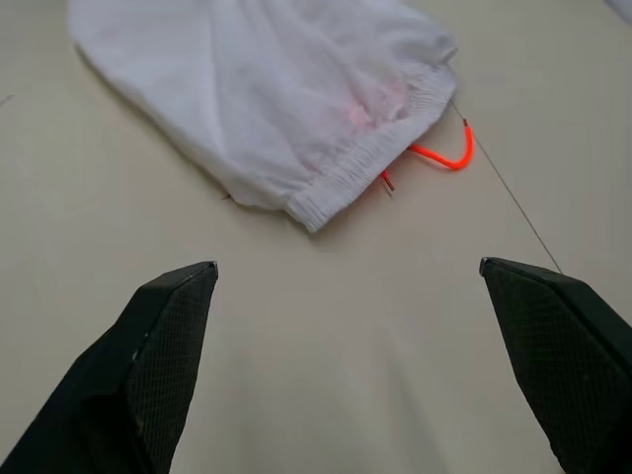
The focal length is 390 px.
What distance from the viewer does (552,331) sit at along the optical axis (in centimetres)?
7.2

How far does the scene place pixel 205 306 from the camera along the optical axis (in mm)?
94

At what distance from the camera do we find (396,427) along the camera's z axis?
0.189 metres

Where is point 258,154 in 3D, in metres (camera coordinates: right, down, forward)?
(-0.032, -0.047, 0.229)

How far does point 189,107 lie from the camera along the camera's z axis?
234 millimetres

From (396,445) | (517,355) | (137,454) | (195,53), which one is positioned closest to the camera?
(137,454)

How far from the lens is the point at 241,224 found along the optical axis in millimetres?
218

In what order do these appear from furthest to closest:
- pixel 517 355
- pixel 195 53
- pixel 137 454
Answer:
pixel 195 53 → pixel 517 355 → pixel 137 454

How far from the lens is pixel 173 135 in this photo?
0.746 ft

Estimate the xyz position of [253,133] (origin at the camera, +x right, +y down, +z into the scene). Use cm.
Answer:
(-3.6, -6.1, 23.5)

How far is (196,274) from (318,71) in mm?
232

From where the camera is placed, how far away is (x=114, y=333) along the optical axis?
0.211 feet

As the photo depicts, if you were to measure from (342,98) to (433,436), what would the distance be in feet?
0.712

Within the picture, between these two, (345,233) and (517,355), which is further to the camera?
(345,233)

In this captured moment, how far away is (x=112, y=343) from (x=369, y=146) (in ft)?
0.728

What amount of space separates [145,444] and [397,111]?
27.8 cm

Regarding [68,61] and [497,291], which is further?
[68,61]

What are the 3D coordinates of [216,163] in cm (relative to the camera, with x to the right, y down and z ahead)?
(-5.5, -4.1, 22.1)

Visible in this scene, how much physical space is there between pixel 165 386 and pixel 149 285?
0.020m

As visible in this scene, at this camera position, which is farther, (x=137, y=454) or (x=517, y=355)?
(x=517, y=355)

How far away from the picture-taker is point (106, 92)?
241mm

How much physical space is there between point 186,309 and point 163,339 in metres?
0.012

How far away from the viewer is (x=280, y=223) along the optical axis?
22.5cm
